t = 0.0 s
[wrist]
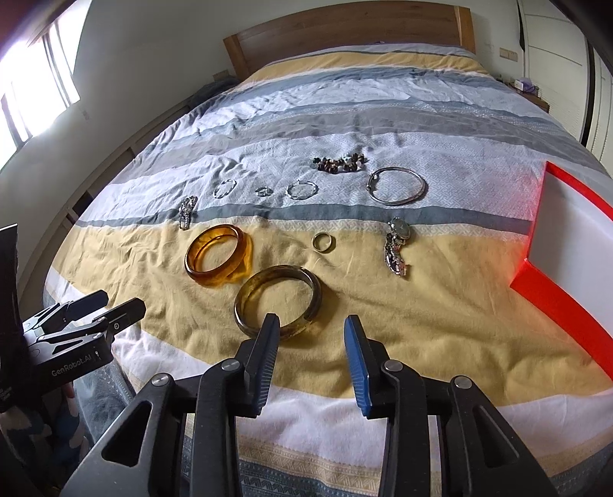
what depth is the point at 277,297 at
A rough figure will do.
Approx. 0.20 m.

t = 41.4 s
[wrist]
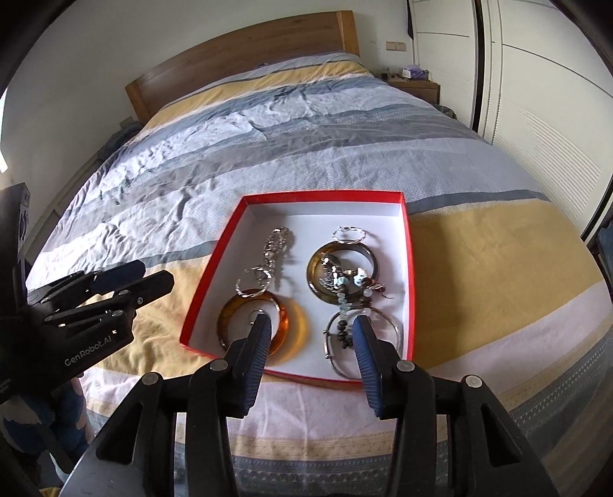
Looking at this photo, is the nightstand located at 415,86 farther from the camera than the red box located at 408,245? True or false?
True.

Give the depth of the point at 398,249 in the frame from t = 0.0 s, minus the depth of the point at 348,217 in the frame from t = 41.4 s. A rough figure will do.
-0.09 m.

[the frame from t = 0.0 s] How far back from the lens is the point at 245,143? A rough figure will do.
Approx. 0.44 m.

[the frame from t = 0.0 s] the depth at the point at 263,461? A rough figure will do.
Approx. 0.12 m.

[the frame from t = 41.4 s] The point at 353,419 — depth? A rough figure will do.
Approx. 0.15 m.

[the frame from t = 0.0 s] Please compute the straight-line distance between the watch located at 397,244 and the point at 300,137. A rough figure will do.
Approx. 0.29 m.

